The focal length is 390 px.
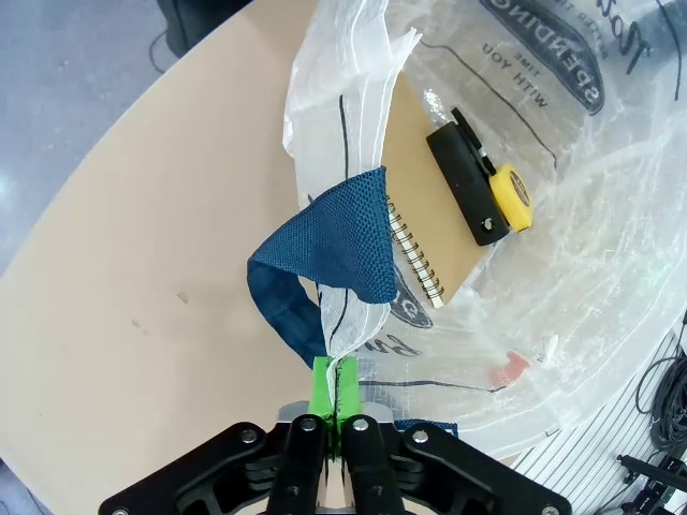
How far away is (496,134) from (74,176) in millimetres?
451

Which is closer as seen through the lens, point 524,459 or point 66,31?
point 524,459

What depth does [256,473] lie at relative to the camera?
91 mm

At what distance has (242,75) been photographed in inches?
14.30

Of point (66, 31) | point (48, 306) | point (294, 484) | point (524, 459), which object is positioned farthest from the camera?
point (66, 31)

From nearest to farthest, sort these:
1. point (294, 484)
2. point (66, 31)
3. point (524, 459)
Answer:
point (294, 484)
point (524, 459)
point (66, 31)

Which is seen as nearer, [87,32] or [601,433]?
[601,433]

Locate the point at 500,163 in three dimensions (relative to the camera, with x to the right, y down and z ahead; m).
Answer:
(0.163, -0.103, 0.370)

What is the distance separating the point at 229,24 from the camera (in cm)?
36.1

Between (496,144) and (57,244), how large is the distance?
0.480m

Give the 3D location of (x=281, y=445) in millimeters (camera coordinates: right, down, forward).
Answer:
(-17, 49, 96)

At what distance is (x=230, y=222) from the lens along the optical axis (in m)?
0.362

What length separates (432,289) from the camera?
11.70 inches

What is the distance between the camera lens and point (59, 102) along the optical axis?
3.797 ft

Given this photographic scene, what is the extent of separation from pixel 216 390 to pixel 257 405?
43 mm

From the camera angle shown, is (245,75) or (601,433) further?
(601,433)

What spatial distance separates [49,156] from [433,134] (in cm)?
148.4

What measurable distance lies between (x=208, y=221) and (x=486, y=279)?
279mm

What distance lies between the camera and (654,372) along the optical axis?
604mm

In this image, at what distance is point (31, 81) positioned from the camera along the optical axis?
44.74 inches

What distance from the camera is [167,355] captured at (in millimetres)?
354

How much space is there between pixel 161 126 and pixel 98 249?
0.470 ft

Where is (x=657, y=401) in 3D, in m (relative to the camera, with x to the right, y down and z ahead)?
(0.683, 0.302, 0.605)
